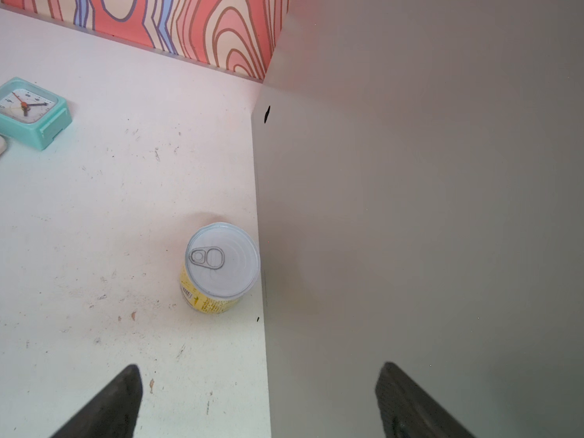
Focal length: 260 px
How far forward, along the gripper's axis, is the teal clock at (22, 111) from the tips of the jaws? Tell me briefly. About 26.3 cm, forward only.
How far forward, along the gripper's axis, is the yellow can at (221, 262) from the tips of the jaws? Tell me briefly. About 15.5 cm, forward only.
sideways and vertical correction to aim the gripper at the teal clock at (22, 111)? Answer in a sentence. It needs 26.2 cm left and 6.7 cm up.
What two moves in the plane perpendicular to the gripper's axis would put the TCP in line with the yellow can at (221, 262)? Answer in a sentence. Shift 3.3 cm left and 5.2 cm down.
